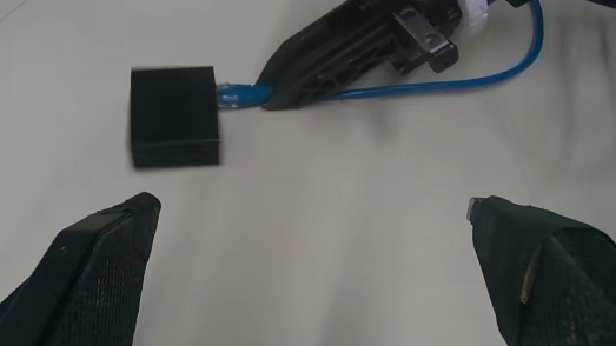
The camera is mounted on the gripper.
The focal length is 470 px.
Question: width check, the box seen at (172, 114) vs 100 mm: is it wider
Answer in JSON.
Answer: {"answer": false}

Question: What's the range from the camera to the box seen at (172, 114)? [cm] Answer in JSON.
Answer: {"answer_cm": 24}

